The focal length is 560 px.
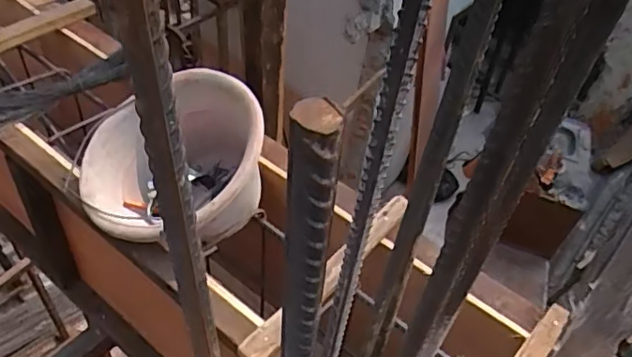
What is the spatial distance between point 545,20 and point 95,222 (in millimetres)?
693

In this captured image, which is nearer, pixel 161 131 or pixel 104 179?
pixel 161 131

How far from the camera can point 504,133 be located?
21.1 cm

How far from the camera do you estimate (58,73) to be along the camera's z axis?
105.4cm

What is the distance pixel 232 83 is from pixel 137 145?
0.172m

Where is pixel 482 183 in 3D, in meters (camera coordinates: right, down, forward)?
(0.069, 0.002, 0.232)

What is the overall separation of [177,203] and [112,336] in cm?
98.2

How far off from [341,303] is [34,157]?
26.30 inches

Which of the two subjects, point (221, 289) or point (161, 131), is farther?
point (221, 289)

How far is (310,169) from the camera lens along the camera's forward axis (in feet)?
0.462

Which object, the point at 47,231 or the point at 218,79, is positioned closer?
the point at 218,79

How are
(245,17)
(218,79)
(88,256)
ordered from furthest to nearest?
(88,256) > (245,17) > (218,79)

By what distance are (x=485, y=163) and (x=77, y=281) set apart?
104.4 centimetres

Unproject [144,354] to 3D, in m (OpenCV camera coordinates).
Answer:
(-0.335, 0.344, 1.095)

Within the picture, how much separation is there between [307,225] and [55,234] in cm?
101.9

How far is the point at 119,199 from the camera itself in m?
0.803

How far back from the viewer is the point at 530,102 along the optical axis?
0.198 metres

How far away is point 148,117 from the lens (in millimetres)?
189

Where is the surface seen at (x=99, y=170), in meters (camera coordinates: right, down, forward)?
(-0.308, -0.011, 0.799)

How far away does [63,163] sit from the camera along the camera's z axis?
87.7 centimetres

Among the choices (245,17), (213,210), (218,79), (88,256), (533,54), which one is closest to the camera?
(533,54)

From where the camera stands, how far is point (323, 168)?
0.462 ft

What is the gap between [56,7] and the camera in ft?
3.639
